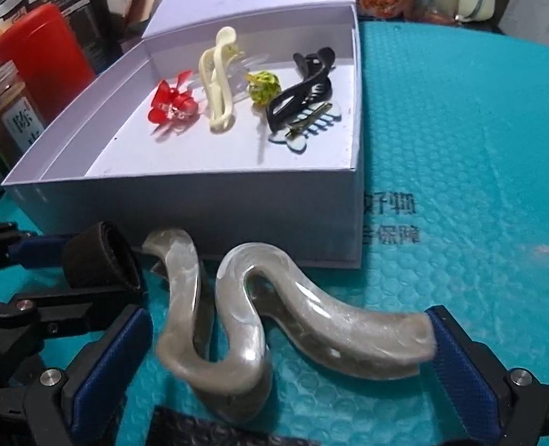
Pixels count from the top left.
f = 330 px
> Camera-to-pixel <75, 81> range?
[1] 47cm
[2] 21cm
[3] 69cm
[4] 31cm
4
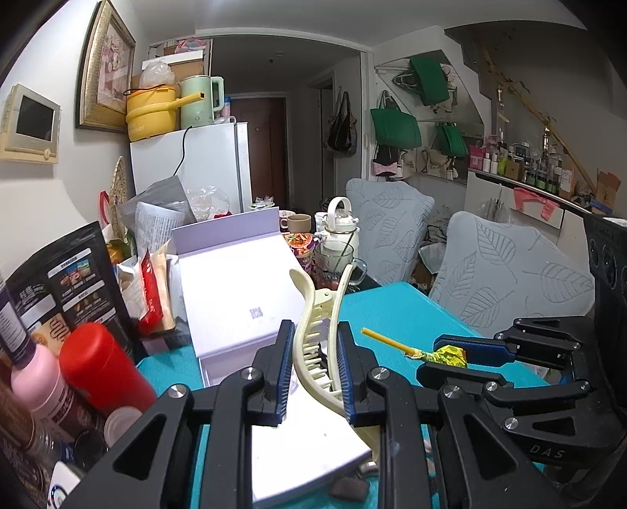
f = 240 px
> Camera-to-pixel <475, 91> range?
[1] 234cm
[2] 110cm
2
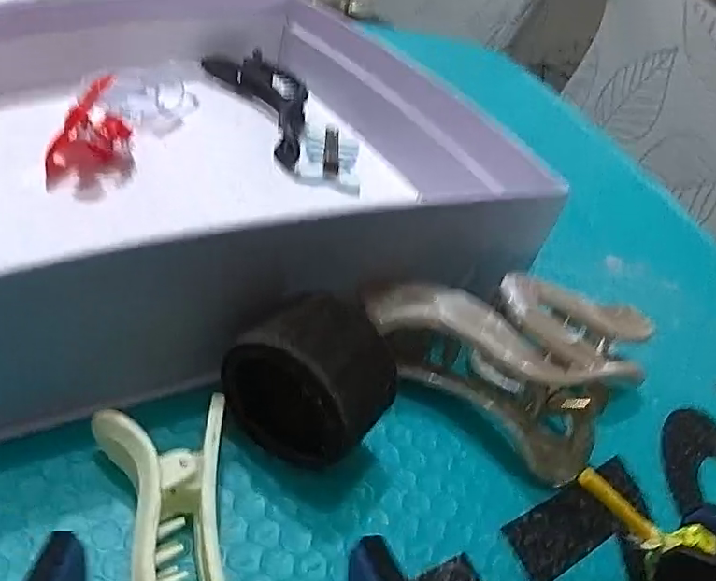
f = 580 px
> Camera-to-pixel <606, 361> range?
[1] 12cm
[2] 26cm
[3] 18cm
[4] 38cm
3
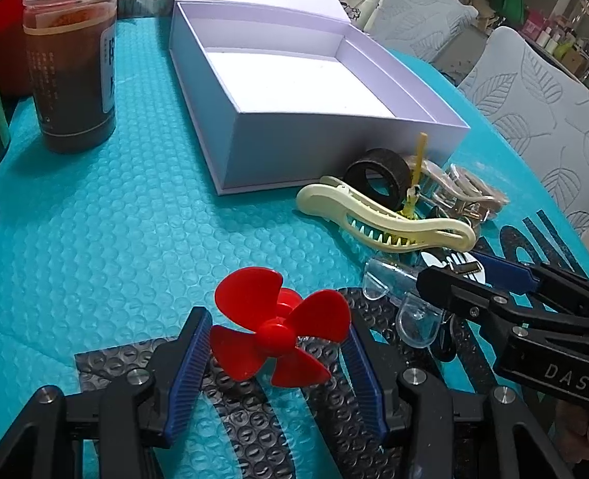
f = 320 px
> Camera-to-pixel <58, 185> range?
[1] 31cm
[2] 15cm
2
